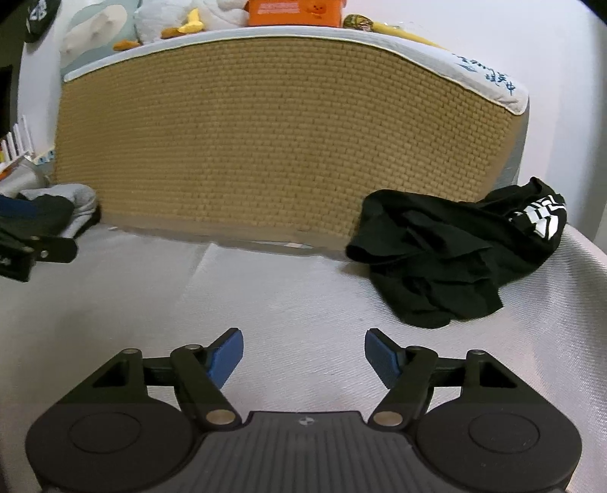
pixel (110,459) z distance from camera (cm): 4
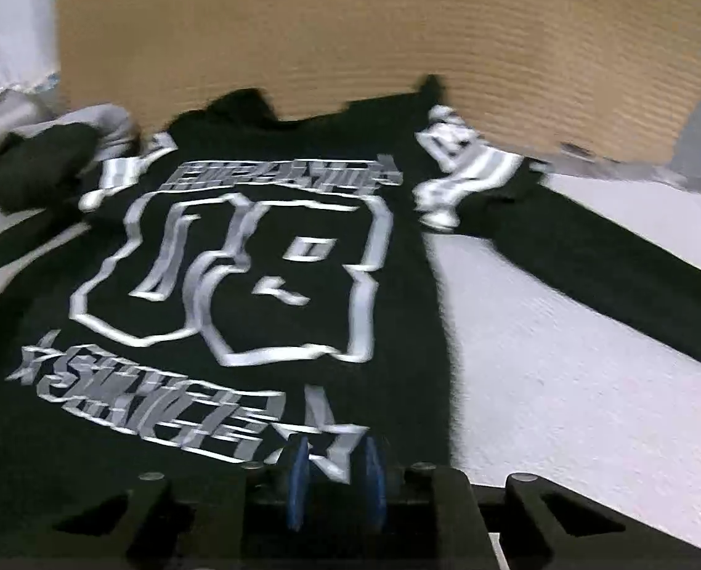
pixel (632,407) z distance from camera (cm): 22
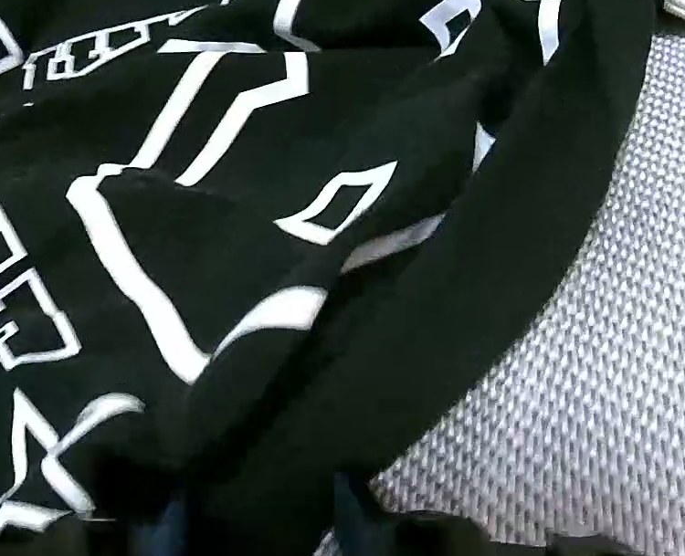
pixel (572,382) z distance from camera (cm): 13
